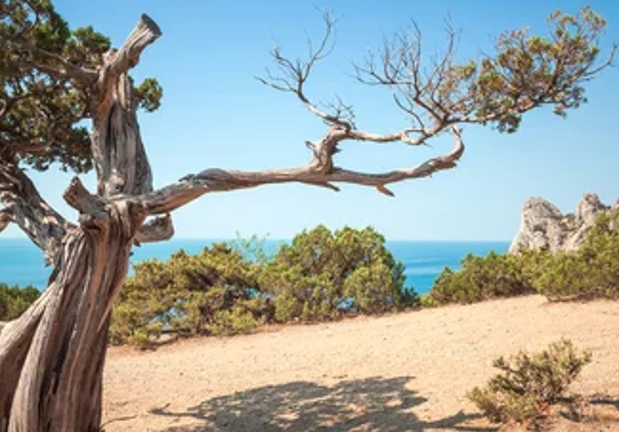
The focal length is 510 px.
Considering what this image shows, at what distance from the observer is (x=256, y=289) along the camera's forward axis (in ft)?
57.2

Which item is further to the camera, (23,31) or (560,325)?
(560,325)

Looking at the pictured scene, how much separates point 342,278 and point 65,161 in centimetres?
1164

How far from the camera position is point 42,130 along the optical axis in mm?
6729

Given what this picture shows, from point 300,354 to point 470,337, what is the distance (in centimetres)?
373

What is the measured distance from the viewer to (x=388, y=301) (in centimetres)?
1693

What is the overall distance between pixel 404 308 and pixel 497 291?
2945 millimetres

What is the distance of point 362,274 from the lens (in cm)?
1669

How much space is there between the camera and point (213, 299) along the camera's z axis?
16.4m

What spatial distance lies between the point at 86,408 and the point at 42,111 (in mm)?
3922

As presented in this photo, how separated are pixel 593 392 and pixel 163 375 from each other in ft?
26.3

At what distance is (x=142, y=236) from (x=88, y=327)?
3.89ft

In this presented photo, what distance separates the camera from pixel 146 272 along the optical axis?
16.2 m

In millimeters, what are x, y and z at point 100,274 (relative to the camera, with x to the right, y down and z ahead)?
(-2151, 606, 5055)

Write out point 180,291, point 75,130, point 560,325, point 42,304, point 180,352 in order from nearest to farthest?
1. point 42,304
2. point 75,130
3. point 560,325
4. point 180,352
5. point 180,291

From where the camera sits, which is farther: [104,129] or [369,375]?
[369,375]

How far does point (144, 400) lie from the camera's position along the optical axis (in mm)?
8813

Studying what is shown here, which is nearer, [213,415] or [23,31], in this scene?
[23,31]

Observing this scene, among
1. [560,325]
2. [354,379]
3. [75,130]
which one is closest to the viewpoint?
[75,130]

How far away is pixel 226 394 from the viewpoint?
8.89m

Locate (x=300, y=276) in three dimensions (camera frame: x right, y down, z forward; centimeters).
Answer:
(-35, 207, 1714)

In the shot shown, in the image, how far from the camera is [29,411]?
4.53m

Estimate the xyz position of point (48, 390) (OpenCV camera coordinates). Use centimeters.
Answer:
(-259, 174, 478)
